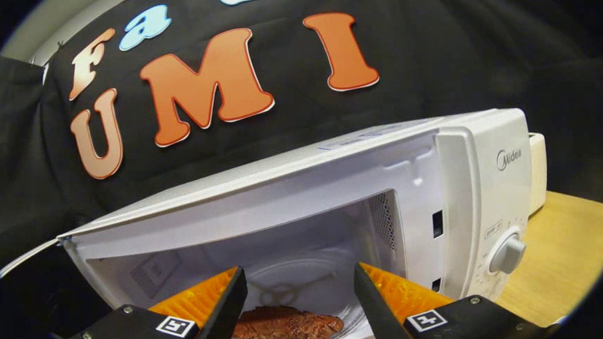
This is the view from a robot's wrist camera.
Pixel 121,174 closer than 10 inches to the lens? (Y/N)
N.
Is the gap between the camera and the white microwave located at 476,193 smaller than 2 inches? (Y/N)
N.
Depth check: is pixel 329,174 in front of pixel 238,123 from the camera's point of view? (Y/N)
Y.
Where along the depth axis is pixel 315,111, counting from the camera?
About 21.9 inches.
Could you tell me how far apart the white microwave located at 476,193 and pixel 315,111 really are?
About 19.6 inches.
